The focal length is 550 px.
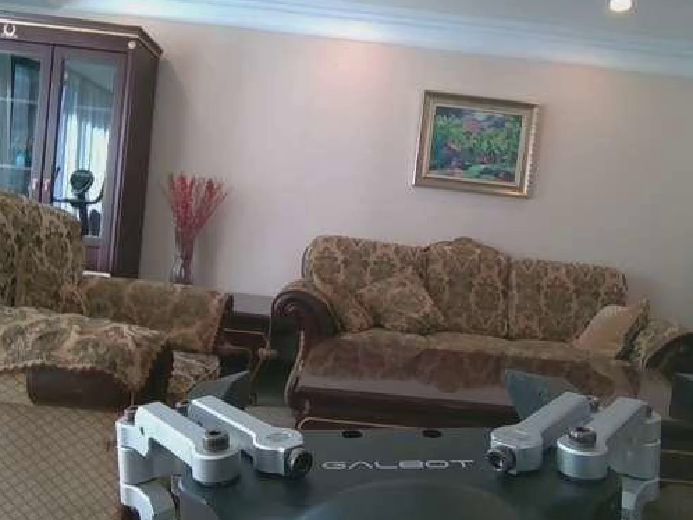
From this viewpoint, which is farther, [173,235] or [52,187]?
[173,235]

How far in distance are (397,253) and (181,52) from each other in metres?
1.930

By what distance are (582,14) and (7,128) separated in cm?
355.8

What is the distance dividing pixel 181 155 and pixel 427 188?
1637mm

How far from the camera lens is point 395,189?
3.629 m

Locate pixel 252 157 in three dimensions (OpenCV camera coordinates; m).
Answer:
(-0.619, -0.673, 3.604)

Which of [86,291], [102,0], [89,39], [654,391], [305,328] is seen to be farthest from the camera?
[102,0]

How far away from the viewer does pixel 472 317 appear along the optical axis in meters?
3.316

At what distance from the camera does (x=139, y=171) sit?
3.432 m

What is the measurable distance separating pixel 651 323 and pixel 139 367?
2.712 m

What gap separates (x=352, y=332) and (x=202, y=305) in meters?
0.877

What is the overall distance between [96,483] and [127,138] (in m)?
2.285

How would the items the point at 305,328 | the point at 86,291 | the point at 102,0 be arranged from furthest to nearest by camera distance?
the point at 102,0, the point at 305,328, the point at 86,291

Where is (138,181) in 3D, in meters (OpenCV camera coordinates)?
(-1.312, -0.496, 3.449)

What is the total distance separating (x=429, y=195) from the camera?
11.926 ft

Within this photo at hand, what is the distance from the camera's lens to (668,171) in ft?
11.956

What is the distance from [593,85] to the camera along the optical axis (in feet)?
11.869

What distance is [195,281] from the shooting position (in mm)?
3587

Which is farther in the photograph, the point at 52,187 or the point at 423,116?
the point at 423,116

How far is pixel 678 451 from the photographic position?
1.637 m

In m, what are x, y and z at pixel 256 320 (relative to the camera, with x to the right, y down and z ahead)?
(-0.462, 0.311, 2.824)

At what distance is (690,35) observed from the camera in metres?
3.454

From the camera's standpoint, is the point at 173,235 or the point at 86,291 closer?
the point at 86,291
